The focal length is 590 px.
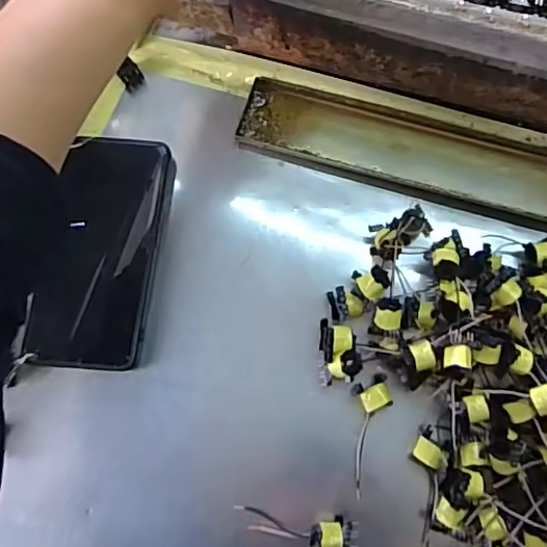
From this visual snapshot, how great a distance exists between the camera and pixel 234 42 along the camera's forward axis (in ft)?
1.399

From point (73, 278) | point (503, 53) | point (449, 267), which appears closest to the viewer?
point (503, 53)

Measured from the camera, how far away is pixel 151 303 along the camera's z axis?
0.429 metres

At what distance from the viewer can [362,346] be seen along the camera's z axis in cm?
39.8

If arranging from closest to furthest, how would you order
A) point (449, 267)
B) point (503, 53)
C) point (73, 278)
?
1. point (503, 53)
2. point (449, 267)
3. point (73, 278)

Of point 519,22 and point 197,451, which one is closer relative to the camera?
point 519,22

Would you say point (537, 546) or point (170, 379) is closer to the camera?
point (537, 546)

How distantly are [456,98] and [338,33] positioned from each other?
3.89 inches

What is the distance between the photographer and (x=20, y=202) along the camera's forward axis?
24.3cm

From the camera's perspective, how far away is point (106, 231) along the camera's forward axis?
432mm

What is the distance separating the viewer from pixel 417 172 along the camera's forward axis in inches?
16.94

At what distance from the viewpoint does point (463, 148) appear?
1.394 feet

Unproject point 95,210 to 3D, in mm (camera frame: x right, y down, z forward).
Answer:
(-125, -47, 431)

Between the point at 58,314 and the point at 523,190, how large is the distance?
0.343m

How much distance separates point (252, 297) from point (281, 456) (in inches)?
4.16

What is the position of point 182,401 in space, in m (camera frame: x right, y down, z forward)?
(-0.058, 0.083, 0.418)

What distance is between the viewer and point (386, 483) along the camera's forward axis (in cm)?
39.8

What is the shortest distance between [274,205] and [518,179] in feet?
0.612

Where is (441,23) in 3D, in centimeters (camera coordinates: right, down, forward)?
(10.8, -16.2, 35.2)

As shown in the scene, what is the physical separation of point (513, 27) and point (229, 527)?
365 mm

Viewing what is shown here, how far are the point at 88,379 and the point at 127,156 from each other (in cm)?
15.6

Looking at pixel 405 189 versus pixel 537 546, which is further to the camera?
pixel 405 189

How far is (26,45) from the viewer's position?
0.844ft
